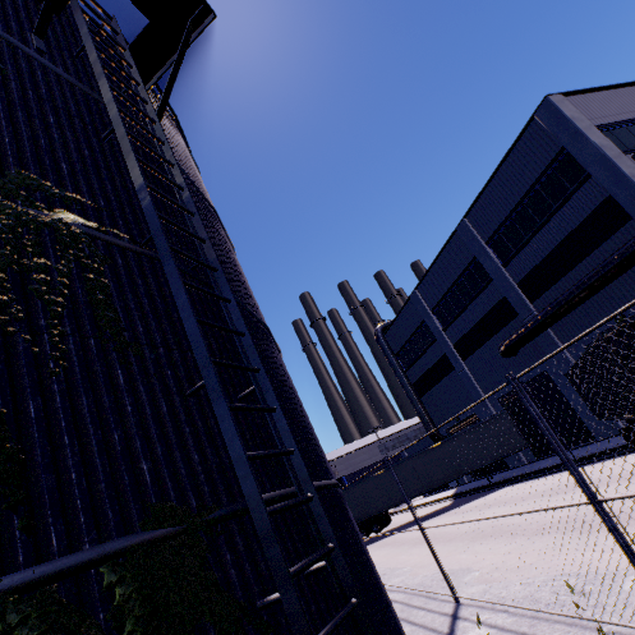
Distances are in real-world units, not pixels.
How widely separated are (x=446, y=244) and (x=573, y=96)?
10.5 m

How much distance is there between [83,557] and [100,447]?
76 cm

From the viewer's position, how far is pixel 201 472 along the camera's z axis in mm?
3549

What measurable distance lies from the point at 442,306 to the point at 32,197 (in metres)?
30.6

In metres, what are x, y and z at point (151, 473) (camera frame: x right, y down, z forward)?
(-1.33, 1.26, 3.13)

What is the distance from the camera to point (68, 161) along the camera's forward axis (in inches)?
185

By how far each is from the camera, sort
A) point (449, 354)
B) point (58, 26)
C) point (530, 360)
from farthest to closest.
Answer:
point (449, 354) → point (530, 360) → point (58, 26)

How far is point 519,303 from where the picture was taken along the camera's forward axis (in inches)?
988

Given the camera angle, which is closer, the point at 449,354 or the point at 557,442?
the point at 557,442

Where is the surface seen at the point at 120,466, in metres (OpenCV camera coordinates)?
(-1.49, 1.14, 2.96)

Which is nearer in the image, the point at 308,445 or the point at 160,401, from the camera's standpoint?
the point at 160,401

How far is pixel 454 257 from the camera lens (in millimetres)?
29336

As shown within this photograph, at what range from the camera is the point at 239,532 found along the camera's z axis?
349 centimetres

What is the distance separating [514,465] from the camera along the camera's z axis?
29237 millimetres

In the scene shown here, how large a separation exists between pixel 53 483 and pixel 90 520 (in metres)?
0.35

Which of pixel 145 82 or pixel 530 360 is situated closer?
pixel 145 82

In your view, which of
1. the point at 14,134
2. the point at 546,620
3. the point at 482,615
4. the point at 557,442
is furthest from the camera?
the point at 482,615

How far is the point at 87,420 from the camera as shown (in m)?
2.97

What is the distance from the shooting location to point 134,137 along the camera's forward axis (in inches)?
220

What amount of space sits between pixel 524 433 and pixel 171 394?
1162 inches

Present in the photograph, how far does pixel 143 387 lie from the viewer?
11.8 ft

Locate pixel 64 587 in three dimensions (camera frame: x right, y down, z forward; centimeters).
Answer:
(-152, 162, 227)

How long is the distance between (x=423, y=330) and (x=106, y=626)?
34.2 m
